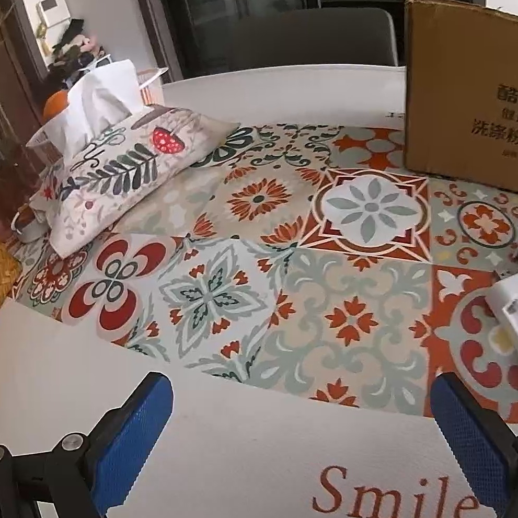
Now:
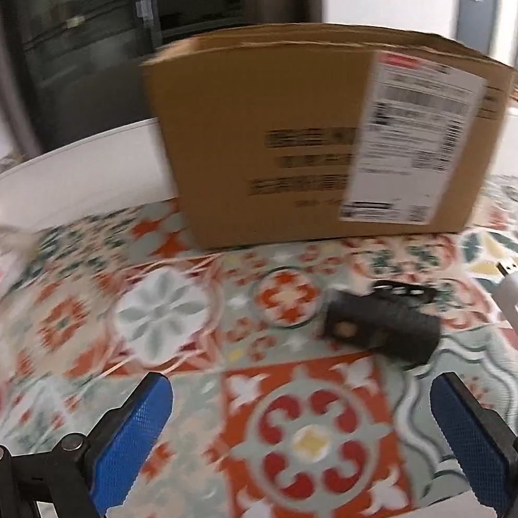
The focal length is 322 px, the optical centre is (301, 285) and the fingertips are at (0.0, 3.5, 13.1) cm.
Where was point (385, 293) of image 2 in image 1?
out of view
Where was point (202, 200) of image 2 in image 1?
[431, 125]
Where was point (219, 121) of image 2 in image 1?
[464, 64]
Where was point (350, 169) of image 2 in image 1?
out of view
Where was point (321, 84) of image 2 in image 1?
out of view
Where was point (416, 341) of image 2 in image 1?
out of view
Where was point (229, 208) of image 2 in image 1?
[450, 139]
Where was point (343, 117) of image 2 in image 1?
out of view
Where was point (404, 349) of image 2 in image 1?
out of view
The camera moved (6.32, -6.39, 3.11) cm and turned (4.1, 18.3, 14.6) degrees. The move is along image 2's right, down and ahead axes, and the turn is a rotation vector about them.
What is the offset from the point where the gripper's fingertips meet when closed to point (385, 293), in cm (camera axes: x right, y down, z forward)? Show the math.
Same point in image 1: out of view, so can't triangulate
Depth ~ 19.5 cm
Right of the camera = (x - centre x) * depth / focal length = (385 - 301) * 19.5 / 322 = 5.1 cm
Down from the camera = (y - centre y) * depth / focal length = (293 - 285) * 19.5 / 322 = 0.5 cm
From the fingertips = (right, down, depth) - fingertips = (5.1, 0.5, 19.5) - (0.0, 3.5, 13.1) = (5.1, -3.0, 6.4) cm
Between the fingers? no
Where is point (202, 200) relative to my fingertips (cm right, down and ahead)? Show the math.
Same point in image 1: (431, 125)
Lens distortion: too large to triangulate
Depth ~ 21.2 cm
Right of the camera ~ -6.9 cm
Down from the camera ~ -5.9 cm
From the fingertips = (right, down, depth) - fingertips = (-6.9, -5.9, 21.2) - (0.0, 3.5, 13.1) = (-6.9, -9.4, 8.1) cm
Between the fingers? no
